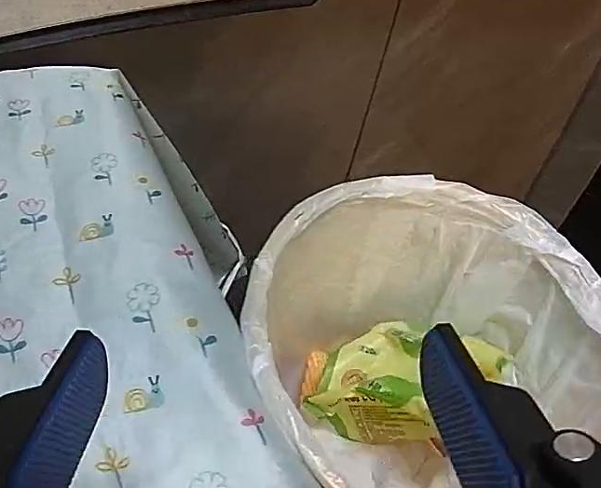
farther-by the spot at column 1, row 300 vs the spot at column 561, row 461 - 178mm
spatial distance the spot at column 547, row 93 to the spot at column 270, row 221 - 495mm
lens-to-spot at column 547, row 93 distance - 838mm
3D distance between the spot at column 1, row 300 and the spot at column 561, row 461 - 257mm
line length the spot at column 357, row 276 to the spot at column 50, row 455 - 353mm
